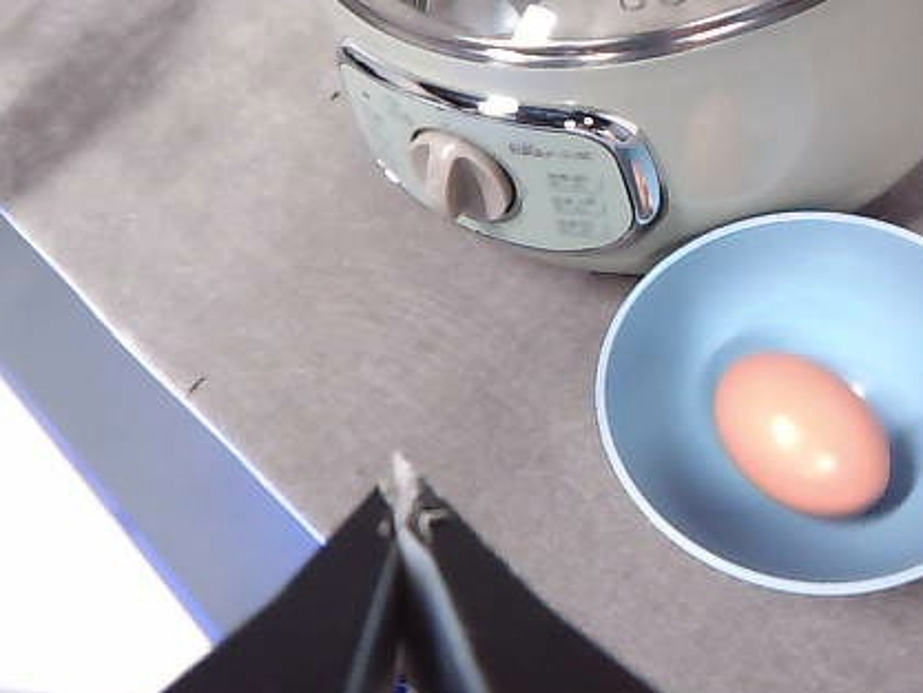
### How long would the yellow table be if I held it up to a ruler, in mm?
no yellow table in this image

